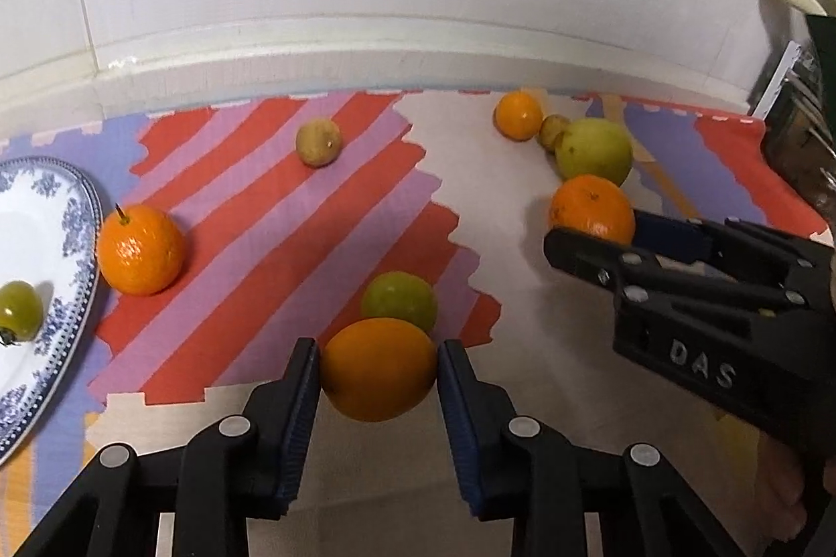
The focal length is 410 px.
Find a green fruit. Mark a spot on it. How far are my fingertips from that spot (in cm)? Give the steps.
Where the fingertips would meet: pixel (377, 353), depth ~ 13.1 cm
Green fruit: pixel (396, 294), depth ~ 15.3 cm
Forward = object depth - fingertip depth = 15.3 - 13.1 = 2.2 cm
Right of the fingertips ~ 0.7 cm
Down from the fingertips ~ -1.7 cm
Straight-line distance = sqrt(forward**2 + right**2 + down**2) = sqrt(2.2**2 + 0.7**2 + (-1.7)**2) = 2.9 cm
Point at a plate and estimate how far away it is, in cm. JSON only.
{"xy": [23, 218], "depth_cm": 17.6}
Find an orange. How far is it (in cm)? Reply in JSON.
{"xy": [139, 242], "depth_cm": 14.7}
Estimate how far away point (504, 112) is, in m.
0.259
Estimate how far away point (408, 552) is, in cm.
11.1
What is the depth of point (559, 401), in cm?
15.2
